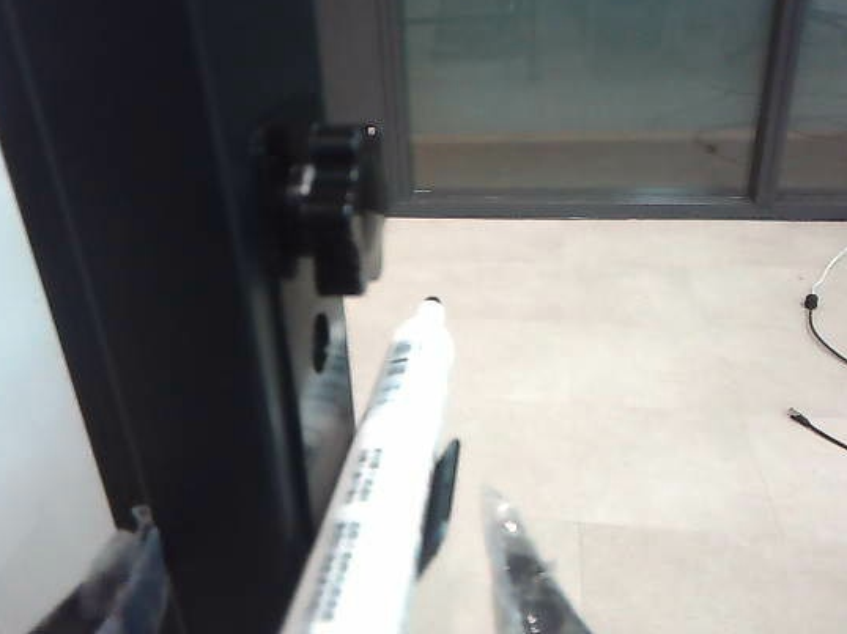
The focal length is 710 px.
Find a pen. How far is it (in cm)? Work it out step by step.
Pixel: (380, 486)
Edges: (346, 461), (452, 500)
Apparent size = √((452 - 346)² + (500 - 461)²) = 113 px
Actual size ≈ 2.0 cm
Distance = focal length × actual size / apparent size = 710 × 2.0 / 113 = 12.6 cm
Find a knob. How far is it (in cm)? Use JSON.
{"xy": [326, 200], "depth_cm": 9.0}
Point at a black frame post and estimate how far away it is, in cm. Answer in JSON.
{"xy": [148, 241], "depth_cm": 8.4}
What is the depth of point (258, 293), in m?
0.089
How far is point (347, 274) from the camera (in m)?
0.094
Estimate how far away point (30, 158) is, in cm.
8.5
